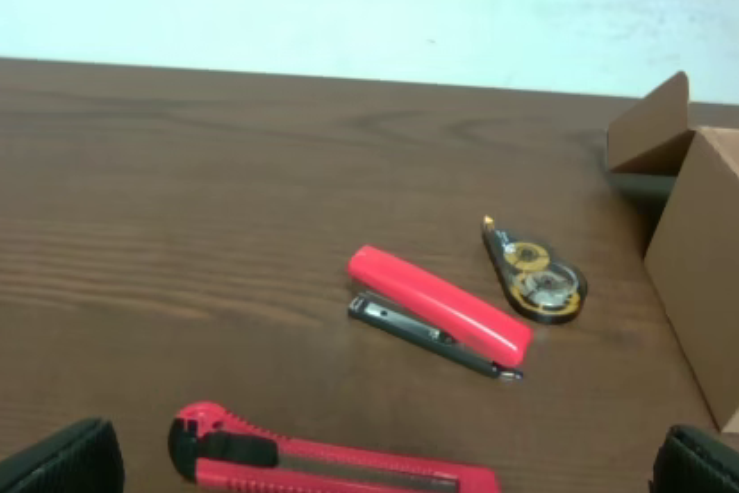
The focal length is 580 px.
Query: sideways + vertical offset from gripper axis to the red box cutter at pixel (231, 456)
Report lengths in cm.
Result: Left by 6.5 cm, then down by 11.5 cm.
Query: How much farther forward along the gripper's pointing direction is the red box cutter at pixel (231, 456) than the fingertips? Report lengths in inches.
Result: Approximately 4.4 in.
